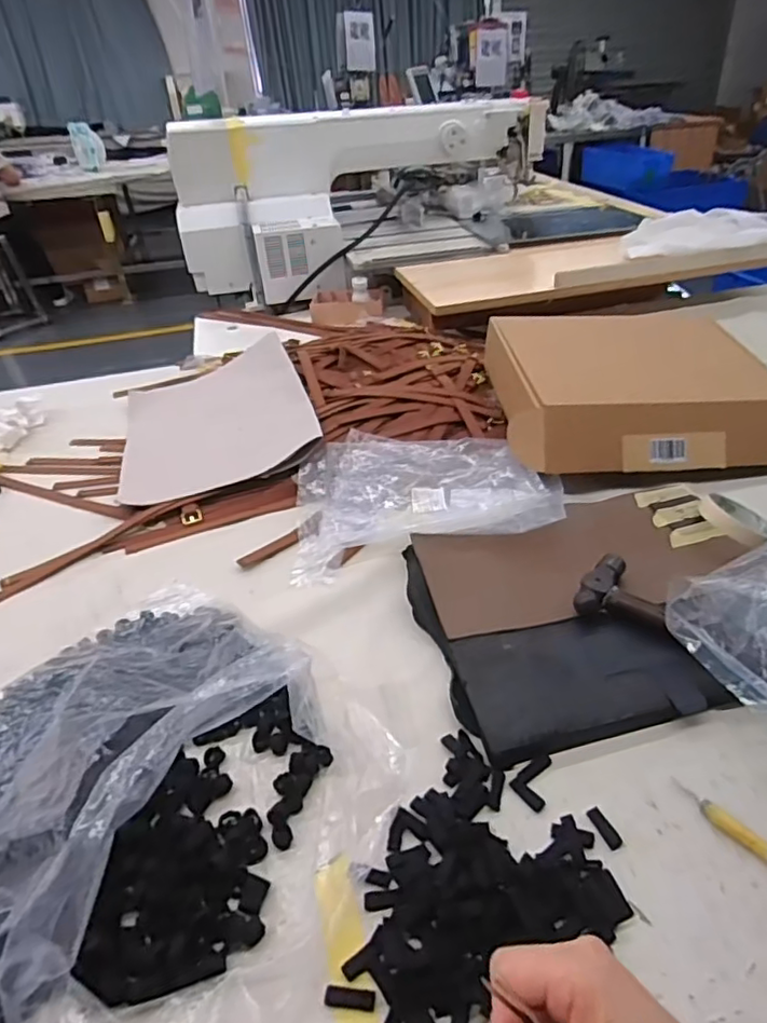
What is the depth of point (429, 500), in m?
0.71
